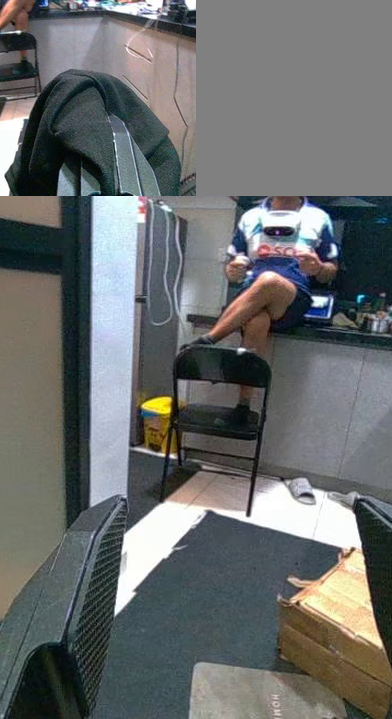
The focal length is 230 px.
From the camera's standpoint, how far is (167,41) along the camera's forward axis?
114.3 centimetres

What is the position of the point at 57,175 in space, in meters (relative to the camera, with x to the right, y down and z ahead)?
(-0.017, 0.031, 0.093)

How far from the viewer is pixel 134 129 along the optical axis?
0.12 meters

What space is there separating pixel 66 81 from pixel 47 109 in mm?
19

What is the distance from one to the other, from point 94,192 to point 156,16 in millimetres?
1345

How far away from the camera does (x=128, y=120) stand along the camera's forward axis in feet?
0.41

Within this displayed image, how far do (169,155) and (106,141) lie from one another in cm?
5.2

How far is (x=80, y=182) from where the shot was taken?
6.9 cm

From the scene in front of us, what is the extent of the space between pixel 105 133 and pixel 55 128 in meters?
0.02

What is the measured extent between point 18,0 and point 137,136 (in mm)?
1625

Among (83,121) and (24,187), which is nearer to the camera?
(83,121)

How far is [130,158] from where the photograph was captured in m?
0.07

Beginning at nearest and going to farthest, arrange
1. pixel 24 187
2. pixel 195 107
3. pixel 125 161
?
pixel 125 161 < pixel 24 187 < pixel 195 107

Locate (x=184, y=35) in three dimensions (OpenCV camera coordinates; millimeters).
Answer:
(361, -263, 1015)

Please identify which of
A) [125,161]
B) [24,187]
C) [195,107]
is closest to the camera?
[125,161]

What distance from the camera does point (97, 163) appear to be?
2.83 inches

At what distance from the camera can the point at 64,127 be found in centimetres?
8.5

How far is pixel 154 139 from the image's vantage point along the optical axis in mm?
118

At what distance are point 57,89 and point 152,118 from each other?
0.06m

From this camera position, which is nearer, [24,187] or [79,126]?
[79,126]

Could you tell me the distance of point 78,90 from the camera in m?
0.10

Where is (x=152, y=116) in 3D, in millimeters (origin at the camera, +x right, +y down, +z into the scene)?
(30, 10, 133)
